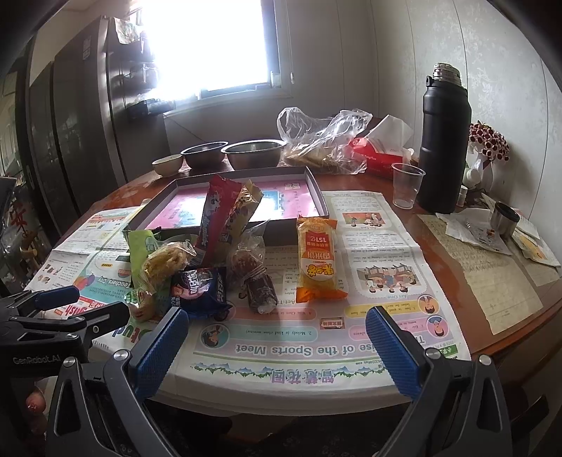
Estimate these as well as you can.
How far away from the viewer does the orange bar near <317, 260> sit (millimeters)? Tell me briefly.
206 mm, roughly.
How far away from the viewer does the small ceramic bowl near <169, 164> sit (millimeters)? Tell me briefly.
586 mm, roughly.
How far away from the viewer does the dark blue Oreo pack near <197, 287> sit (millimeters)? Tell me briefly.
191 mm, roughly.
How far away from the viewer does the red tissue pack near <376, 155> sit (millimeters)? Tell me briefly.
470 mm, roughly.
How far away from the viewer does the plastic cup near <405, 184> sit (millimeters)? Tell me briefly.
324 mm, roughly.
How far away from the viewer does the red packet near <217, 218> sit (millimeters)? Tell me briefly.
213 mm, roughly.
